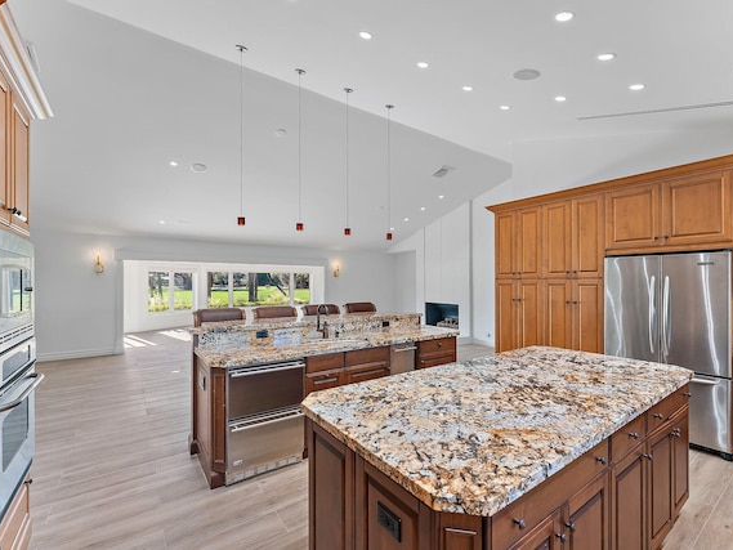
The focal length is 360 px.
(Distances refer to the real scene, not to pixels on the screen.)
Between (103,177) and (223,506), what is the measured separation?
16.3 feet

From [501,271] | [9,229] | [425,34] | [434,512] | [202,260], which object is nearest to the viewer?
[434,512]

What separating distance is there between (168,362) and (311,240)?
410 cm

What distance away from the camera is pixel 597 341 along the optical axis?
369cm

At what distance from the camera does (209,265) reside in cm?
1047

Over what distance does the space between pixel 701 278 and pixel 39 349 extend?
9.17 m

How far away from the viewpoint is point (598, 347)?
3.67 metres

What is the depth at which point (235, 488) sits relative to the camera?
253 centimetres

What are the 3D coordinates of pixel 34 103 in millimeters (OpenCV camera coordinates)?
(-1701, -876, 1831)

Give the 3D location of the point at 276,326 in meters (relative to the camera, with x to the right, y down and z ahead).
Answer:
(-0.82, 0.47, 3.30)

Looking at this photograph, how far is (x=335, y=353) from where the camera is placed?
2.98m

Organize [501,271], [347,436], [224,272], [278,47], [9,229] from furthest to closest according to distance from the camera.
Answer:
1. [224,272]
2. [501,271]
3. [278,47]
4. [9,229]
5. [347,436]

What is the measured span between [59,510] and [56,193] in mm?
4897

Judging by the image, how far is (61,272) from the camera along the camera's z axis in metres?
6.52

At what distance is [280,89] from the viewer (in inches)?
158

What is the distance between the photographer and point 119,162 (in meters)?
4.94

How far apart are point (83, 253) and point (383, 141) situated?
19.4 feet

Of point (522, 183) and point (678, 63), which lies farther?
point (522, 183)

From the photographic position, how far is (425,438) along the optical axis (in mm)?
1188

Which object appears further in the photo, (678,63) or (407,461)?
(678,63)

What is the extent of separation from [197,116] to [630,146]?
495 cm

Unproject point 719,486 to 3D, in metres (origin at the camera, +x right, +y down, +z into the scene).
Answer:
(2.47, 1.48, 2.60)

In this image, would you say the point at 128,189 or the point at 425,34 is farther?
the point at 128,189
